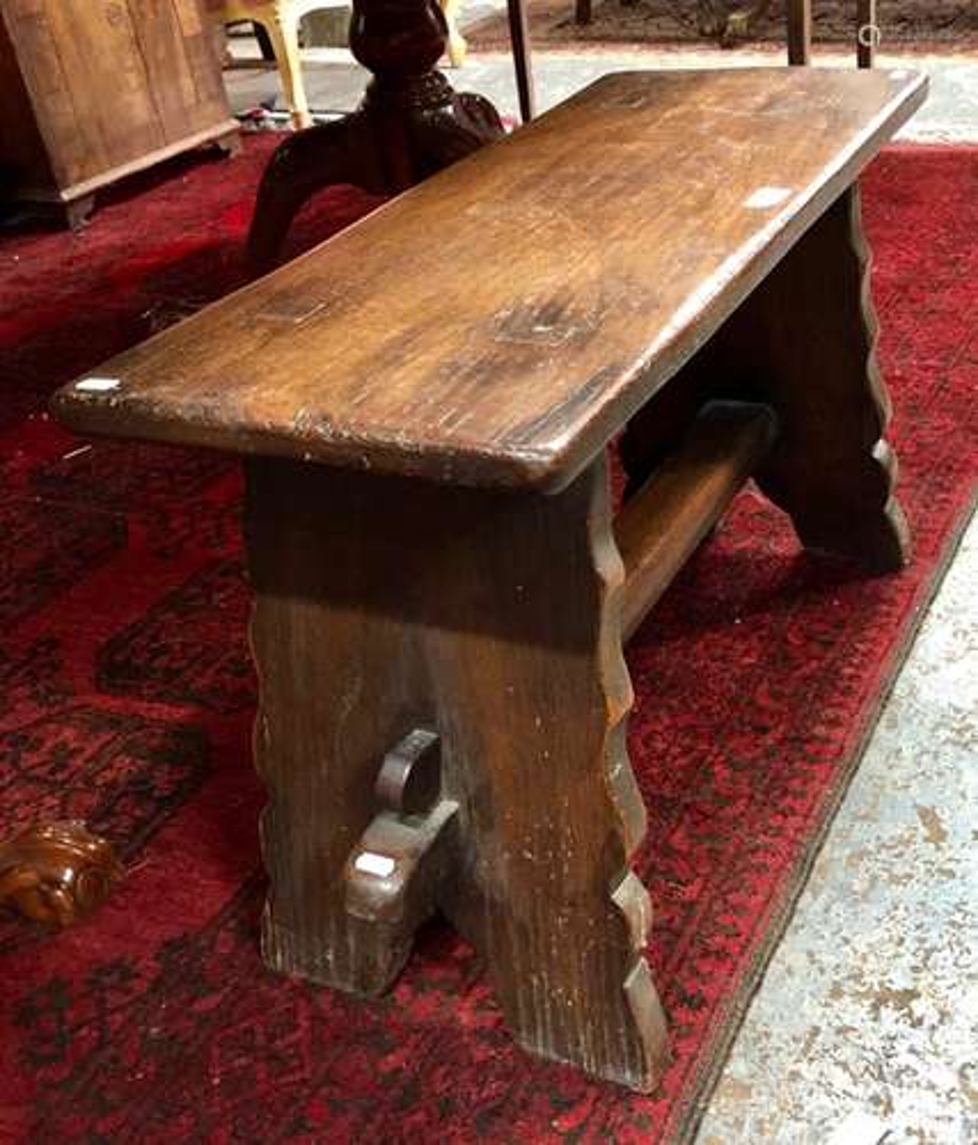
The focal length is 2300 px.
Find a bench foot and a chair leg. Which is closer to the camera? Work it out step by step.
Bench foot: at (500, 736), depth ≈ 164.4 cm
Chair leg: at (289, 62), depth ≈ 427.2 cm
Depths: 164.4 < 427.2
Closer to the camera: bench foot
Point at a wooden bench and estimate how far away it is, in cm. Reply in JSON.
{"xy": [509, 509], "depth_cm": 156.5}
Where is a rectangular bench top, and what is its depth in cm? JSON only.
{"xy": [516, 282], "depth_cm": 167.1}
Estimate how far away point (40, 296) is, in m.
3.414
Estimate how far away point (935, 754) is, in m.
1.983
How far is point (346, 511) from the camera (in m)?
1.620
